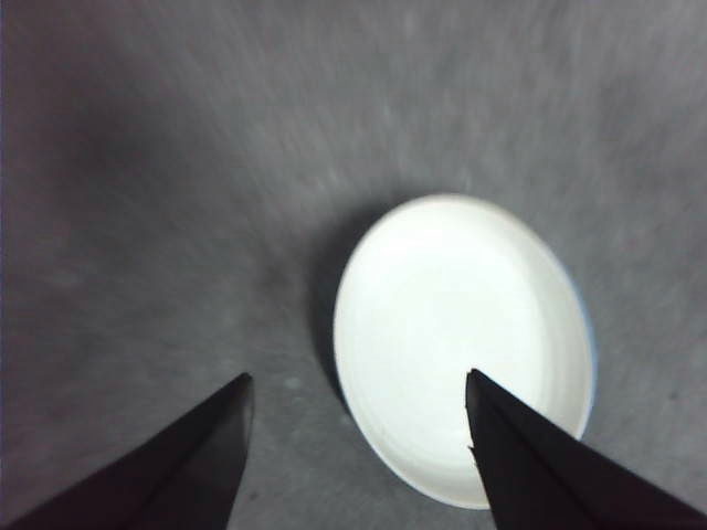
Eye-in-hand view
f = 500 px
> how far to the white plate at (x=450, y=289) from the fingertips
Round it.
approx. 26 centimeters
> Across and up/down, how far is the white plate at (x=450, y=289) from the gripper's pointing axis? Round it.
right: 6 centimeters, down: 8 centimeters
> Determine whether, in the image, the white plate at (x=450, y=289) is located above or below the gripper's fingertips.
above
